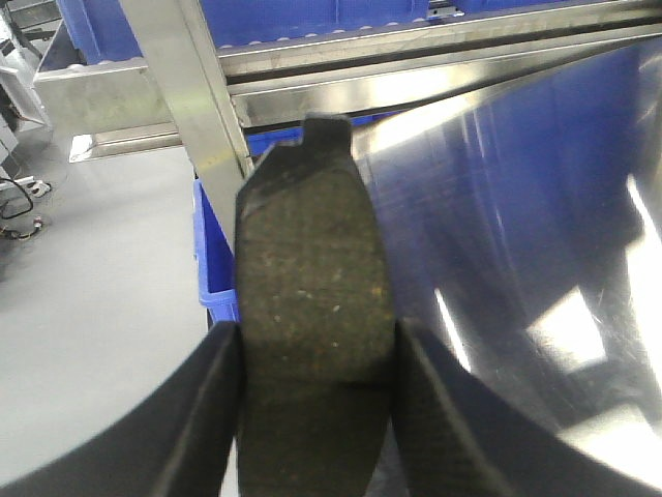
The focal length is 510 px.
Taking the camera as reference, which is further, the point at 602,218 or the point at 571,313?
the point at 602,218

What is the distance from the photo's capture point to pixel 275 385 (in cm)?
11.6

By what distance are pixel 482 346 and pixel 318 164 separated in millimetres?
274

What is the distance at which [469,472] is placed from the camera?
70mm

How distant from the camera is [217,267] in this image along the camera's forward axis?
2.958ft

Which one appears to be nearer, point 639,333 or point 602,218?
point 639,333

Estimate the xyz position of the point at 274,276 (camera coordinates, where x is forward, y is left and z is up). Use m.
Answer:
(0.116, 0.010, -0.012)

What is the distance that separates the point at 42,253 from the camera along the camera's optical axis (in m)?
1.81

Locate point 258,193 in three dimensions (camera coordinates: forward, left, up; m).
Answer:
(0.114, 0.013, 0.007)

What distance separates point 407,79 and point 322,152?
49.0 centimetres

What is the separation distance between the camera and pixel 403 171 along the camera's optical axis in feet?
1.67

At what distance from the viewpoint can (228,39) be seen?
64.7 centimetres

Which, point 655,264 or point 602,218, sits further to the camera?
point 602,218

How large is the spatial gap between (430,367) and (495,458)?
2.7 cm

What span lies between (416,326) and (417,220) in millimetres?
348

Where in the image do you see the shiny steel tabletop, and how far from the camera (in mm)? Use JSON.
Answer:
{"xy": [516, 207], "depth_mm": 437}

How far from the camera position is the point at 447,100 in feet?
1.91

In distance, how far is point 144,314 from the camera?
149.0 cm
